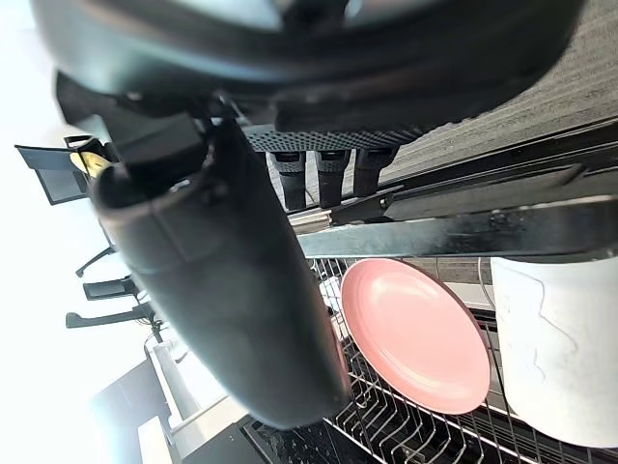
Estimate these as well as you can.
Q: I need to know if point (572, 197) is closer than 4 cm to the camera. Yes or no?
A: No.
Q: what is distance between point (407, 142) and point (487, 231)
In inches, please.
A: Around 1.5 in.
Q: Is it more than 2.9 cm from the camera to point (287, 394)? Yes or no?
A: Yes.
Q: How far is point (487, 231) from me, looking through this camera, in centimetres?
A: Around 9.1 cm.
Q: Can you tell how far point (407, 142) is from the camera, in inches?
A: Around 3.1 in.
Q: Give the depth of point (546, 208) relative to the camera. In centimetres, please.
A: Around 7.9 cm.
